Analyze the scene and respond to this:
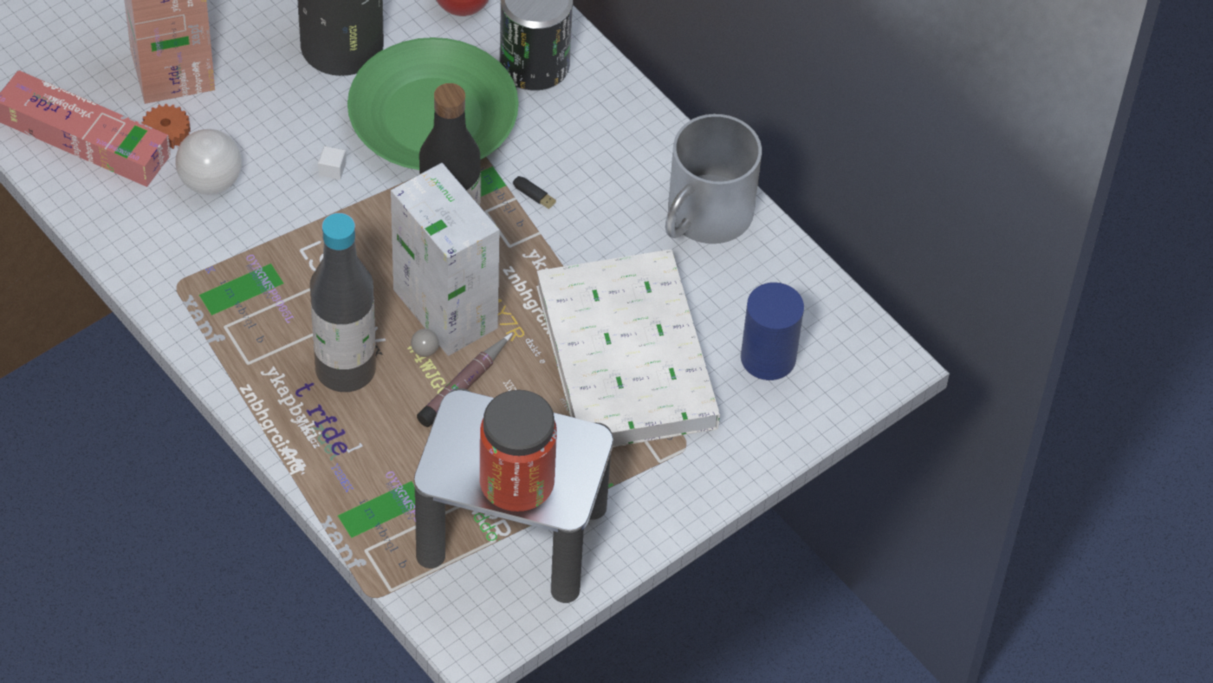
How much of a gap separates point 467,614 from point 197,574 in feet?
3.46

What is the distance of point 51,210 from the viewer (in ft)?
10.82

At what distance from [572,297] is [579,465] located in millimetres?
280

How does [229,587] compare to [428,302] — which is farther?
[229,587]

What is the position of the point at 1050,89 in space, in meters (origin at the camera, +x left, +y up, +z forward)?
(-0.422, 0.239, 3.100)

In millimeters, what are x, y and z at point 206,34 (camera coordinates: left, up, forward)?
(406, 312, 3317)

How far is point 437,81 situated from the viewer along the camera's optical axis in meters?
3.40

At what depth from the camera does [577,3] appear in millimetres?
3823

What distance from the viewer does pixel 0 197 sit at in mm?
3922

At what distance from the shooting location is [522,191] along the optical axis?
130.97 inches

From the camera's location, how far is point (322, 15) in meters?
3.33

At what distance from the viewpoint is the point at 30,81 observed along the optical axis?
3.35 metres

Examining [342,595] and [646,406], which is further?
[342,595]

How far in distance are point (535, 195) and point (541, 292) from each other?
12.1 cm

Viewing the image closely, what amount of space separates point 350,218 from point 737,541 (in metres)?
1.20

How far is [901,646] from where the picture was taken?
4.01 meters

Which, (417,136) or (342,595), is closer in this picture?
(417,136)
